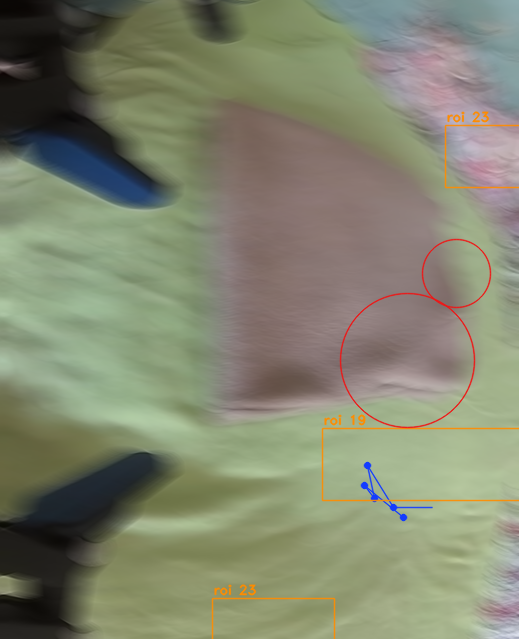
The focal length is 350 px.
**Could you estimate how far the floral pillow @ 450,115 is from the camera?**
The floral pillow @ 450,115 sits about 50.0 cm away.

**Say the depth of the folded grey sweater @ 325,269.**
Somewhere near 22.8 cm.

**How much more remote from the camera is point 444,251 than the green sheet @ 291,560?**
Roughly 15.7 cm.

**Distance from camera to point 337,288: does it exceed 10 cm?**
yes

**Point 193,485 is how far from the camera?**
Estimated at 19.0 cm.

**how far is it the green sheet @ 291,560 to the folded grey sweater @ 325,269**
Estimated: 20.5 cm.

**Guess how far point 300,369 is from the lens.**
About 20.9 cm.

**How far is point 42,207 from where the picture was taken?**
Estimated at 17.3 cm.

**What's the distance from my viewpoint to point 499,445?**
The camera is 39.6 cm from point 499,445.

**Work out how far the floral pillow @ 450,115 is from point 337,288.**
Around 54.0 cm, point to point.

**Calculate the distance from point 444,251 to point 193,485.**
The distance is about 35.5 cm.

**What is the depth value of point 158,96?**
I'd say 23.6 cm.

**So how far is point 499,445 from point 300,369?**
The distance is about 40.1 cm.

